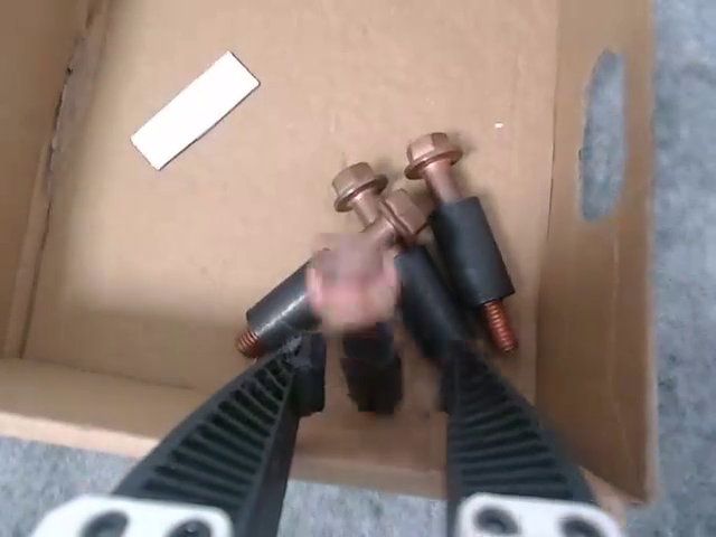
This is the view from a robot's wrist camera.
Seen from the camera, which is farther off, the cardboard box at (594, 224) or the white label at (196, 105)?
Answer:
the white label
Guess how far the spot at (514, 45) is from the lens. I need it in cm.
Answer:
around 18.6 centimeters
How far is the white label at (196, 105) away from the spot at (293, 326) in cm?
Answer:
around 9.4 centimeters
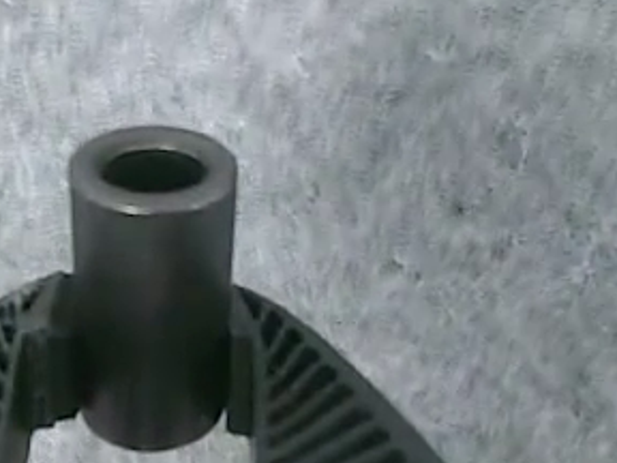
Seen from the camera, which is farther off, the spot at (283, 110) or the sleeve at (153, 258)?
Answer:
the spot at (283, 110)
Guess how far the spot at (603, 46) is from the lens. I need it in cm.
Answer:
around 23.7 centimeters
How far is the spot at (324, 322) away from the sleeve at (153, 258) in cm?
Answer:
around 12.4 centimeters
